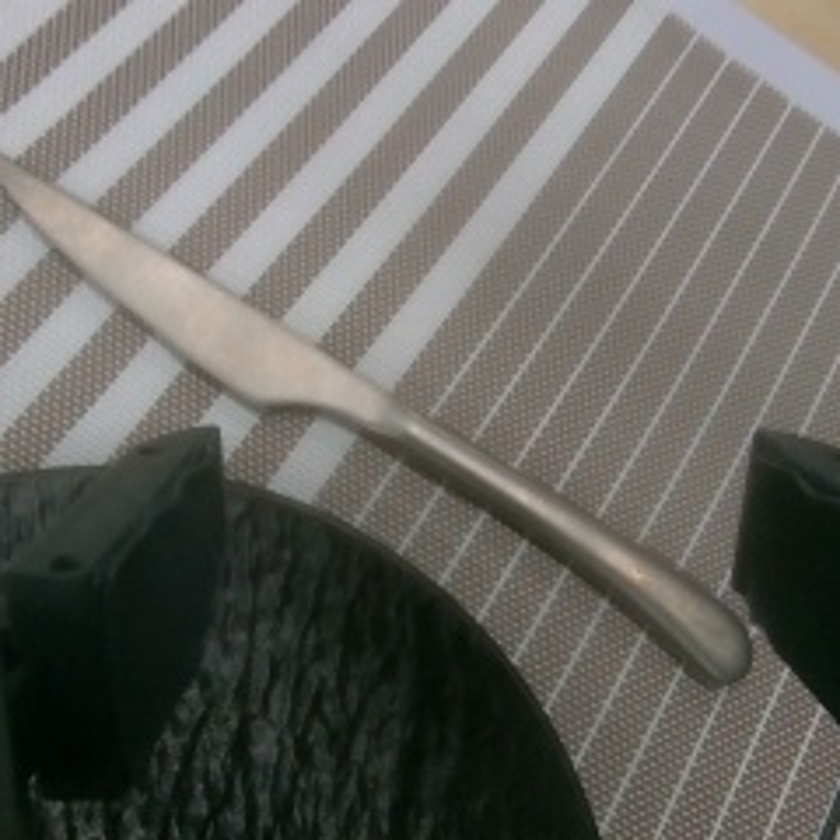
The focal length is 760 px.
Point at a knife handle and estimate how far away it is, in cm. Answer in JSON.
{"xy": [677, 610], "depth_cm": 19.0}
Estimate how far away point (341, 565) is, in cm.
16.2
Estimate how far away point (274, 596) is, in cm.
16.1
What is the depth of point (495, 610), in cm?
18.7
